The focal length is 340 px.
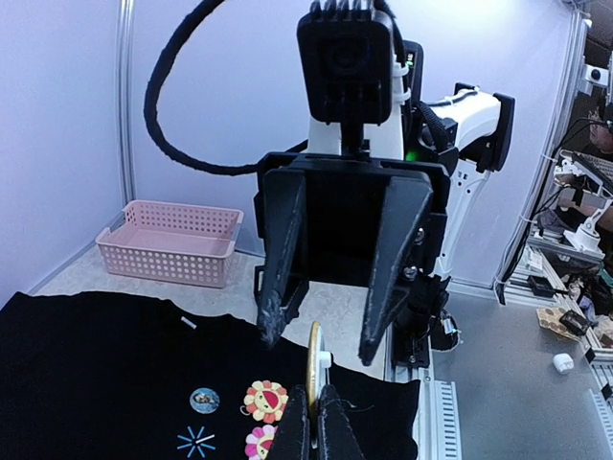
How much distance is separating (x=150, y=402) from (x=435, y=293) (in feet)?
1.584

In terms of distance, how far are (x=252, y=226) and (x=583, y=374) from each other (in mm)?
866

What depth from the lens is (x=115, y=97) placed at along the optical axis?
0.721 m

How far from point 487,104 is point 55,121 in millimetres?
779

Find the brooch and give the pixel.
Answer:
(314, 356)

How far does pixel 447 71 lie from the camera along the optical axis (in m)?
0.594

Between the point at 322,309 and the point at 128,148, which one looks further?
the point at 128,148

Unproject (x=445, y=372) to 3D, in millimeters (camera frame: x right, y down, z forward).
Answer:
(246, 251, 532)

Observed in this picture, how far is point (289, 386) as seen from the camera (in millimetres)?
477

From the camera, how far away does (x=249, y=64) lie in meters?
0.666

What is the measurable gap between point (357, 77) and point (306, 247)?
8.3cm

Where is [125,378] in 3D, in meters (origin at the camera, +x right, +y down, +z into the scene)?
(-0.278, 0.226, 0.434)

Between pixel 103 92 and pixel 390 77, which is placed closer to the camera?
pixel 390 77

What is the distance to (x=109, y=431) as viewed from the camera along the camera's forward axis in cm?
35.1

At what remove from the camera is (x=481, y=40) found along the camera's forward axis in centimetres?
54.7

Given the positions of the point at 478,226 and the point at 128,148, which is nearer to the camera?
the point at 478,226

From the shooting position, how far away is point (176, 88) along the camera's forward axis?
721mm

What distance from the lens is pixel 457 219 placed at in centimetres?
47.8
